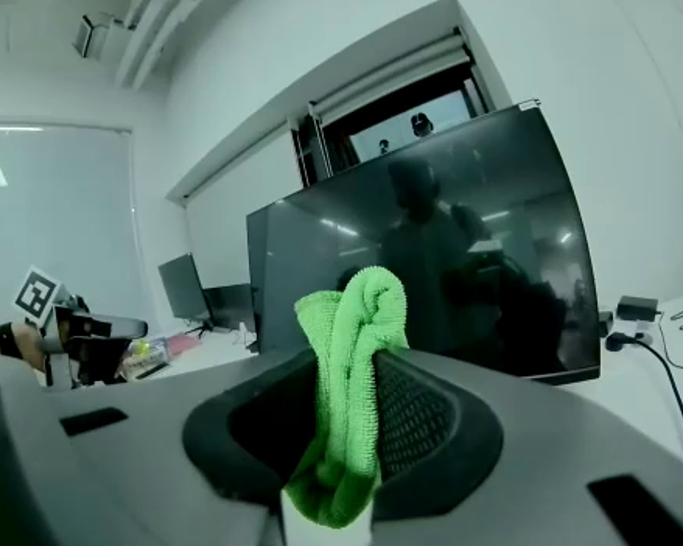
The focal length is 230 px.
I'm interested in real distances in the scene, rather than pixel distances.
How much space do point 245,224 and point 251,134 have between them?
51.4 cm

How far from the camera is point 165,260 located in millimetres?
1599

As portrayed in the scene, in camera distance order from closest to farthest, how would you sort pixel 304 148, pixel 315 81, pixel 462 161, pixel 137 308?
pixel 462 161 → pixel 315 81 → pixel 304 148 → pixel 137 308

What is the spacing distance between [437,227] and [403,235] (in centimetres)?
5.1

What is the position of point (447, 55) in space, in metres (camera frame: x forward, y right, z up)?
(0.599, 0.402, 0.804)

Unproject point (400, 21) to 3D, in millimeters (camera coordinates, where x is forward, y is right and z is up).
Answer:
(487, 193, 818)

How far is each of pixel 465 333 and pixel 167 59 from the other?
3057 mm

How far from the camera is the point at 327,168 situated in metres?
1.017

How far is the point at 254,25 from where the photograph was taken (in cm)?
79.1

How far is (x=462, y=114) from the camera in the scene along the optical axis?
74.6 centimetres

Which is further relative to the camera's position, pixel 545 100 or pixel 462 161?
pixel 545 100

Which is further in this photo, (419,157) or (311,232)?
(311,232)

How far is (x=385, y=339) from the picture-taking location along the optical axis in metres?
0.101

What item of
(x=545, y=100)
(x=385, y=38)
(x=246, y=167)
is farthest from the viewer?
(x=246, y=167)

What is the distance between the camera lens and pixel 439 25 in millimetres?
503

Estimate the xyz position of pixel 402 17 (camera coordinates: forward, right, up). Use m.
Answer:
(0.475, 0.196, 0.819)

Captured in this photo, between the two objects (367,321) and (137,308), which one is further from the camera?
(137,308)

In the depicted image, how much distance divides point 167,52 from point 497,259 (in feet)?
9.753

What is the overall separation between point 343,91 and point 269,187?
60.1 centimetres

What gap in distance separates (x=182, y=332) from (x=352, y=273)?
5.138 ft

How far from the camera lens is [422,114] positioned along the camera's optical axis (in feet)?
2.721

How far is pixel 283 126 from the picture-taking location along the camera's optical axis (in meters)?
1.006

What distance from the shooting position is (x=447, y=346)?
304 millimetres
